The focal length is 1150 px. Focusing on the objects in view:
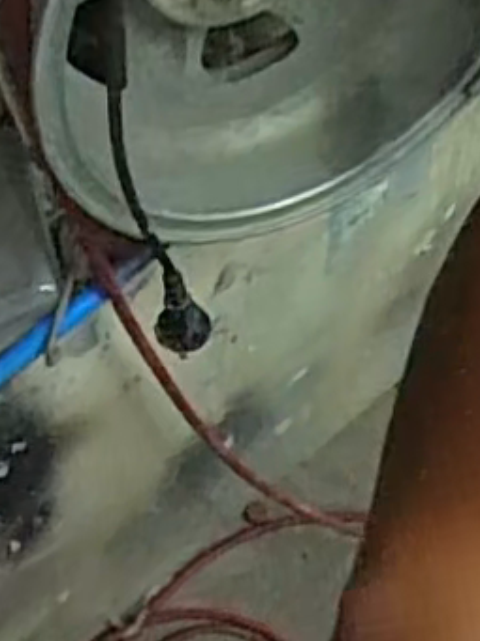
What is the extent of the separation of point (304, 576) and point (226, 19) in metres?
0.938

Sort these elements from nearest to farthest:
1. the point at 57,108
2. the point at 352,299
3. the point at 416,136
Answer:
1. the point at 57,108
2. the point at 416,136
3. the point at 352,299

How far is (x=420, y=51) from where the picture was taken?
89.1 cm

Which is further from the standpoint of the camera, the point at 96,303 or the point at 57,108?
the point at 96,303

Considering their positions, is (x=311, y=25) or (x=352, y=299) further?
(x=352, y=299)

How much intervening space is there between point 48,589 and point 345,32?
2.413 feet

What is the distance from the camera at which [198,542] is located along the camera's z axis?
155.2cm

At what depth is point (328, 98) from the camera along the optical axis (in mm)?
921

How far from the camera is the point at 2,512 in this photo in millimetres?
1092

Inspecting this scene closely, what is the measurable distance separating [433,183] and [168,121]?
18.55 inches

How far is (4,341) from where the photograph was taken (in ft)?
2.951

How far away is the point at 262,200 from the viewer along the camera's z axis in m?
0.871

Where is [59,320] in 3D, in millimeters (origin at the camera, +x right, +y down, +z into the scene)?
(-146, 0, 926)

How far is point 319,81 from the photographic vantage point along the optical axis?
918 millimetres

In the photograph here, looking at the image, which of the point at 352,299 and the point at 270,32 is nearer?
the point at 270,32

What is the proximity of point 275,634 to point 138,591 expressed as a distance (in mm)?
204

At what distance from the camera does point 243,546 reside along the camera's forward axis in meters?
1.586

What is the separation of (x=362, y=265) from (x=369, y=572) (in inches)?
37.69

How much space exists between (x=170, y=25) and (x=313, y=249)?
376mm

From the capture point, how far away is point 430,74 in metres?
0.902

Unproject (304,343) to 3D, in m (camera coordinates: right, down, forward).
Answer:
(0.074, 0.026, 1.339)

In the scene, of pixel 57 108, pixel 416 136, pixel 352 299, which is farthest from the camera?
pixel 352 299

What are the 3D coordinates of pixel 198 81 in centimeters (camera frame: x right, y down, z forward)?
(-3.2, -18.7, 90.4)
